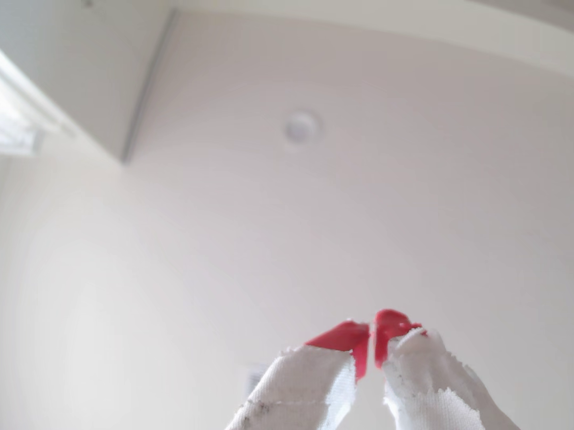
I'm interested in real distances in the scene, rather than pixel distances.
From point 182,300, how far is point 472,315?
0.40 metres

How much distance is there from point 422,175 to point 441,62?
0.611 ft

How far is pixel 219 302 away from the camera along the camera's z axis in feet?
2.16

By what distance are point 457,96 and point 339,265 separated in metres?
0.30

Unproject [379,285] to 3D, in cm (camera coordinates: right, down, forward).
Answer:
(12.1, 9.3, 64.0)

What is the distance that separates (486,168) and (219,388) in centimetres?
48.8

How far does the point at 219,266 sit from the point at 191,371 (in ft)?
0.51

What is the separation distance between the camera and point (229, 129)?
69.8 centimetres

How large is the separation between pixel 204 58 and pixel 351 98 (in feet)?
0.78

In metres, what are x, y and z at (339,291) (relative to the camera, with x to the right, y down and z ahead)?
(0.069, 0.101, 0.644)

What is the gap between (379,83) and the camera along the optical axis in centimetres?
69.0

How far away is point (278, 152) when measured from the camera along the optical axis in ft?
2.25

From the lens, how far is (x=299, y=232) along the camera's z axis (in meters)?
0.66

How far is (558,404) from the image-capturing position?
57.9 centimetres

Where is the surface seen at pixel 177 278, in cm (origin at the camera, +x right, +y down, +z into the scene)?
(-15.4, 8.8, 67.1)

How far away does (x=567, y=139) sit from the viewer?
65.0 cm

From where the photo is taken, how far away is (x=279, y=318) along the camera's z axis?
2.120ft

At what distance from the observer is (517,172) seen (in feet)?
2.13
